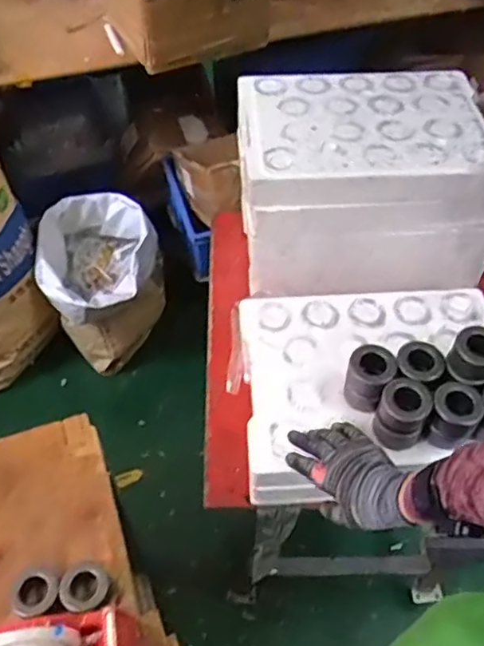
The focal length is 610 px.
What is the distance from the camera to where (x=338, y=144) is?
0.866 m

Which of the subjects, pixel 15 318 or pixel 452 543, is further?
pixel 15 318

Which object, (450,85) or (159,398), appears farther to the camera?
(159,398)

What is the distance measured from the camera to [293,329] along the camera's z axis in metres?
0.889

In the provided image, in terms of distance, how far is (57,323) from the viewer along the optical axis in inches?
66.26

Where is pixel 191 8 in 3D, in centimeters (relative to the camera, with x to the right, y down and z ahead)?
(-10.4, -65.4, 125.9)

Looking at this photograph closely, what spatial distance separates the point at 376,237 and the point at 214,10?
69.4 cm

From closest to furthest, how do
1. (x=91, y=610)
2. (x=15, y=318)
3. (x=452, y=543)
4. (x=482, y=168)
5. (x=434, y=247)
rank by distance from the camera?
(x=452, y=543) → (x=91, y=610) → (x=482, y=168) → (x=434, y=247) → (x=15, y=318)

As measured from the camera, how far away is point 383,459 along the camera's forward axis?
672mm

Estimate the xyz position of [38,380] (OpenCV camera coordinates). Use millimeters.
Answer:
(-575, 162, 1731)

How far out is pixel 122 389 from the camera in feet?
5.661

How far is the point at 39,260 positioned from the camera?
1571 mm

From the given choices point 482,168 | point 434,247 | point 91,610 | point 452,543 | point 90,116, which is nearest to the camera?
point 452,543

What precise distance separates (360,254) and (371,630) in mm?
879

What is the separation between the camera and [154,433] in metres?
1.651

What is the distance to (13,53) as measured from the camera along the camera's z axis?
4.412ft

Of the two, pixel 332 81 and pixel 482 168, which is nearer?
pixel 482 168

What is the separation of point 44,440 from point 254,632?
0.717 metres

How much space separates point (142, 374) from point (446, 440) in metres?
1.110

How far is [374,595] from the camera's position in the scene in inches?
52.86

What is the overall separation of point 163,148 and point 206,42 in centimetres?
42.0

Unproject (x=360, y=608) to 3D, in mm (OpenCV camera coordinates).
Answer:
(263, 632, 1341)

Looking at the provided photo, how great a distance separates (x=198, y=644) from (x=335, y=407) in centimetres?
80.8
